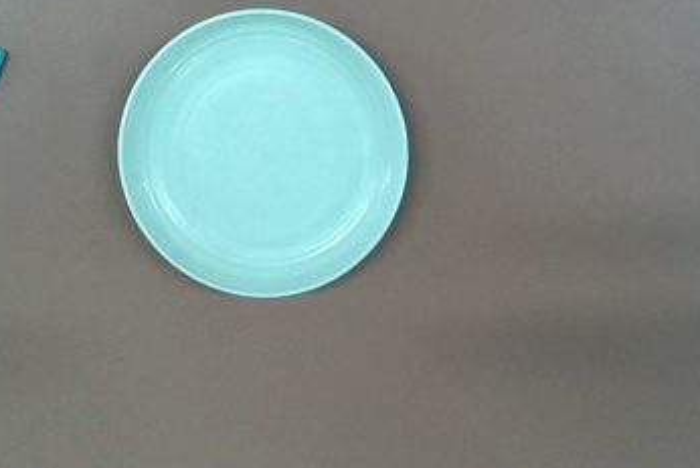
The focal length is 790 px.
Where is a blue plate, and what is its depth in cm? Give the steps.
Location: (264, 148)
Edge pixels: (118, 153), (407, 153)
Size in pixels = 407 - 118 = 289 px
True size ≈ 19.9 cm
Depth = focal length · true size / size in pixels = 790 · 19.9 / 289 = 54.4 cm
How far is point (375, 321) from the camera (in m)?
0.587
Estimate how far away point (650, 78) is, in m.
0.556
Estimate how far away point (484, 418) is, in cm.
60.2
